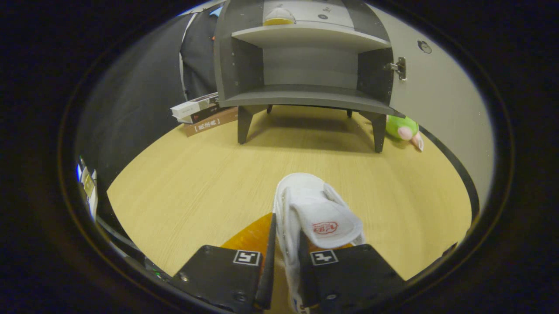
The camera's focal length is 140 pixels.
> What's the range from the camera to pixel column 188, row 138? A rough figure will do.
0.41 m.
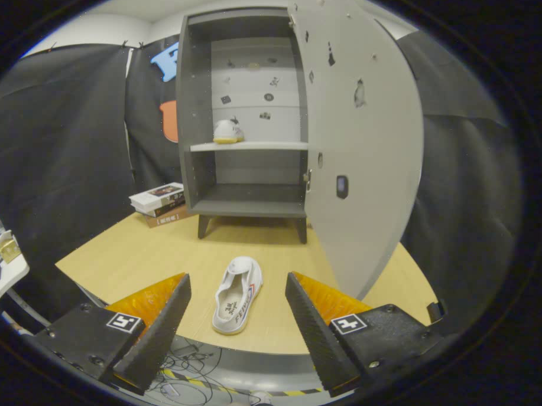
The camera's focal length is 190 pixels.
> What's the range from the camera to pixel column 160, row 207? A rough figure will do.
0.18 m.
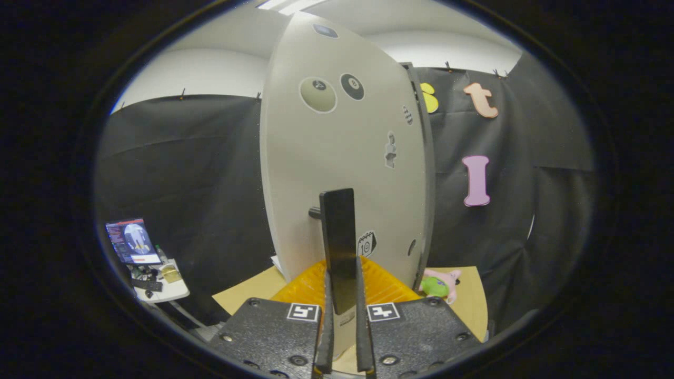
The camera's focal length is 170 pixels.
> What's the range from the camera to pixel column 484, row 248? A rough figure will do.
0.17 m.
